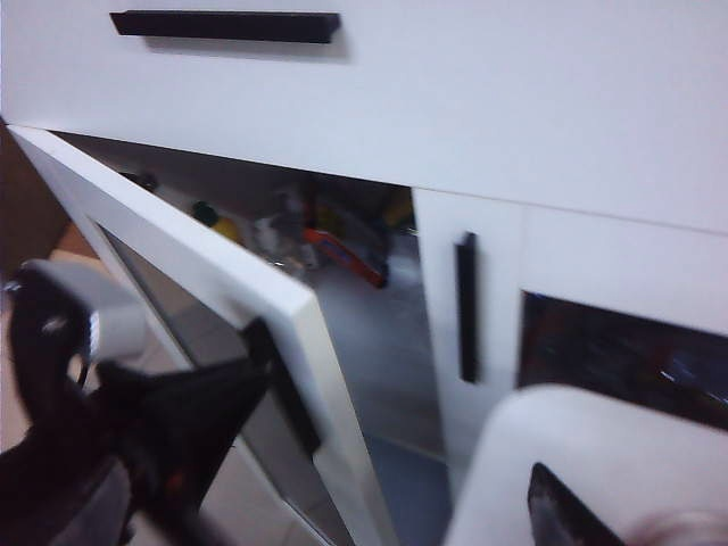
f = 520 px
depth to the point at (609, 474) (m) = 0.286
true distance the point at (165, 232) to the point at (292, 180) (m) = 0.518
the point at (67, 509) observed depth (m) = 0.080
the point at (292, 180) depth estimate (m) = 0.818
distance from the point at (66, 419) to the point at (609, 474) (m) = 0.275
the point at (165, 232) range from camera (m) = 0.315
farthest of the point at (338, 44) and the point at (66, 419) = point at (338, 44)
